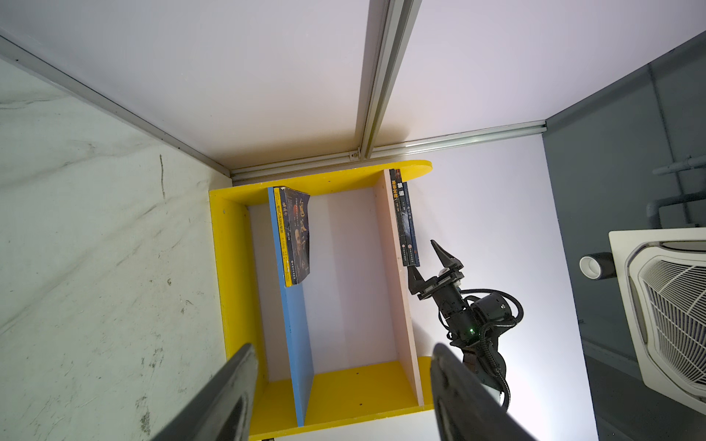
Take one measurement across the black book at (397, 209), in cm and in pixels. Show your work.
True size ≈ 20.7 cm
Endpoints: (392, 169), (405, 265)
Size in pixels = sqrt((405 - 392)^2 + (265 - 169)^2) = 97 px
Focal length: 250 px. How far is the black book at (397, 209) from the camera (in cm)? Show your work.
Depth = focal length * true size / size in pixels = 250 * 20.7 / 97 = 53.4 cm
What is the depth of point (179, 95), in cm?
37.5
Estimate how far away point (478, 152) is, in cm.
77.0
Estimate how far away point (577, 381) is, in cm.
73.1
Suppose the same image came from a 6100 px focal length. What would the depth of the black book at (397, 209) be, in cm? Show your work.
Depth = focal length * true size / size in pixels = 6100 * 20.7 / 97 = 1301.8 cm
